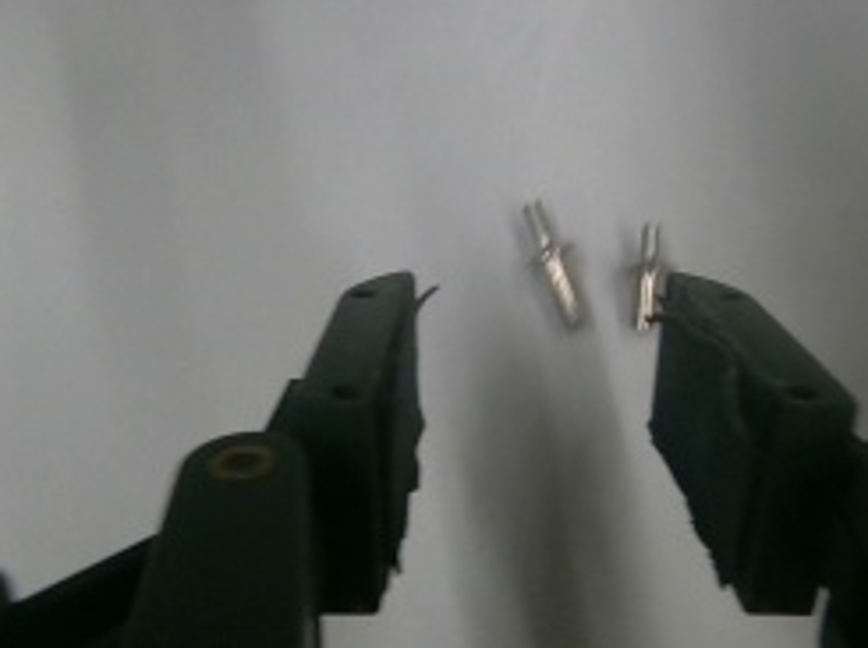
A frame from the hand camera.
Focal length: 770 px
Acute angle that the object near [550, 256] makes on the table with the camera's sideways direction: 69 degrees
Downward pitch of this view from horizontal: 79 degrees
